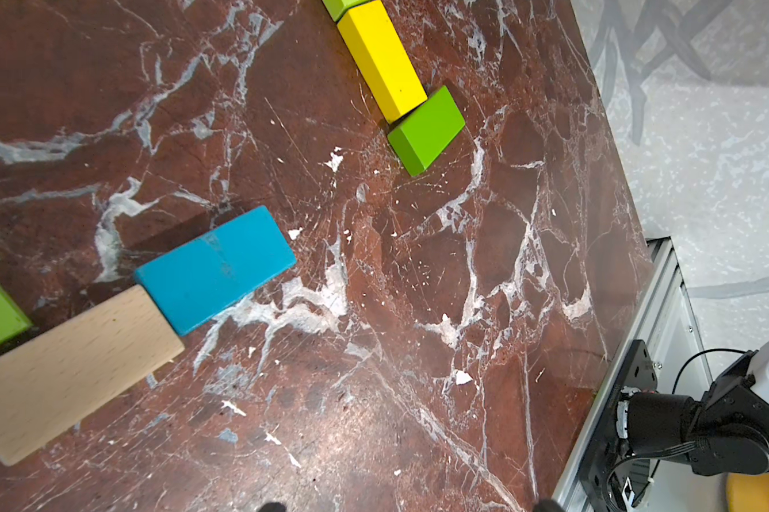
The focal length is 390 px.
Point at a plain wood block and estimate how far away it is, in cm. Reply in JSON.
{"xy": [19, 400], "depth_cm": 12.4}
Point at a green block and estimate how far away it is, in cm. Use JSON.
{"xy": [421, 137], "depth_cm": 25.2}
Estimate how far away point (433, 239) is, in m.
0.272
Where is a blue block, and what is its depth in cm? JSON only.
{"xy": [199, 278], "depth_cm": 16.1}
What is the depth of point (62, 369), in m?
0.131
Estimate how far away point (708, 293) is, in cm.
61.4
